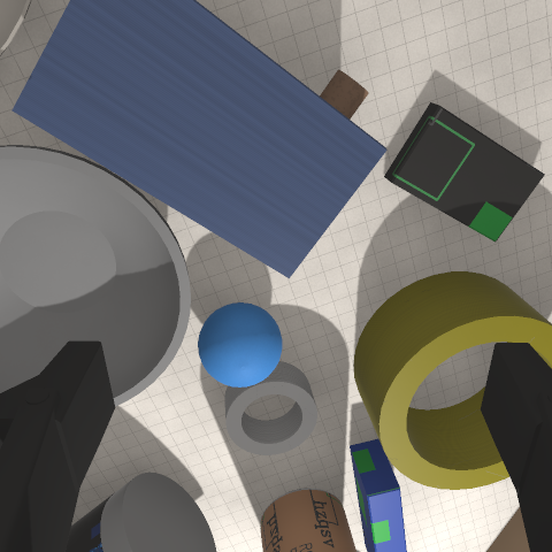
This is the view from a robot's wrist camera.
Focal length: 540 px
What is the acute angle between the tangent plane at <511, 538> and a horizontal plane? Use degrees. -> 90
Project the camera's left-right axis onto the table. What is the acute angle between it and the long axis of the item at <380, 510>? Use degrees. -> 80
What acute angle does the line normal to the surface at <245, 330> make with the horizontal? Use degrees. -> 40
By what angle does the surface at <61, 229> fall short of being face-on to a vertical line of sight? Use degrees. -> 0
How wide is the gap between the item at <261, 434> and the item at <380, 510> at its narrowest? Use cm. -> 3.8
